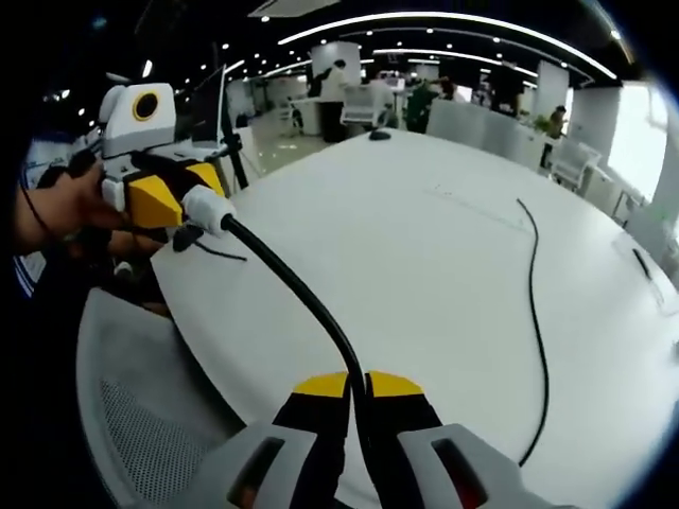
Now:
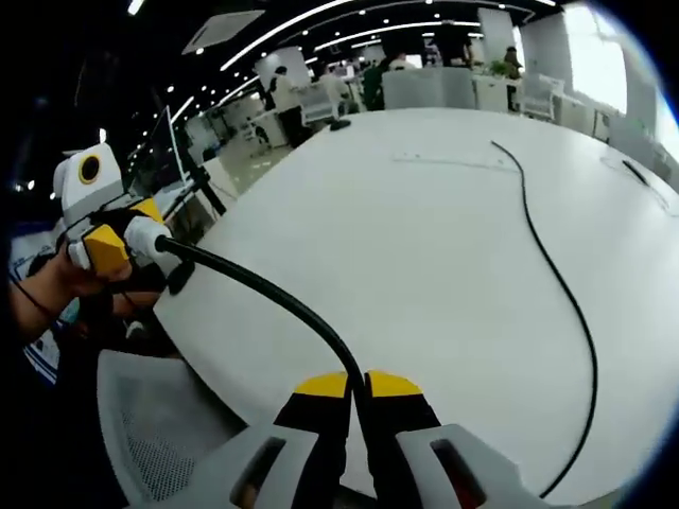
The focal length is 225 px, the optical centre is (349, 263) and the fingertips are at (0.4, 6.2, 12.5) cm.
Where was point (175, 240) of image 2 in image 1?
[236, 222]
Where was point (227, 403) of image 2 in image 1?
[206, 372]
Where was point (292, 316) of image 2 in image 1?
[302, 306]
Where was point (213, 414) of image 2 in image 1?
[187, 375]
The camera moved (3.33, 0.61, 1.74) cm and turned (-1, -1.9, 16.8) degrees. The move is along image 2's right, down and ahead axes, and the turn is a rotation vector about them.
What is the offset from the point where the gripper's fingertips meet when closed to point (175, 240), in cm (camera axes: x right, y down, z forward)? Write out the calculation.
Match in image 1: (236, 222)
Lens distortion: too large to triangulate
Depth ≈ 8.6 cm
Right of the camera ≈ -8.6 cm
Down from the camera ≈ -1.1 cm
Offset = (right, down, depth) − fingertips = (-8.6, -1.1, 8.6) − (0.4, 6.2, 12.5) = (-9.0, -7.3, -3.9) cm
If I closed now, would that point be between the fingertips? no
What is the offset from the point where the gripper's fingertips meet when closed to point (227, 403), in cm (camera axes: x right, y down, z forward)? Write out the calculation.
Match in image 1: (206, 372)
Lens distortion: too large to triangulate
Depth ≈ 21.9 cm
Right of the camera ≈ -16.0 cm
Down from the camera ≈ 18.3 cm
Offset = (right, down, depth) − fingertips = (-16.0, 18.3, 21.9) − (0.4, 6.2, 12.5) = (-16.4, 12.1, 9.4) cm
If I closed now, would that point be between the fingertips? no
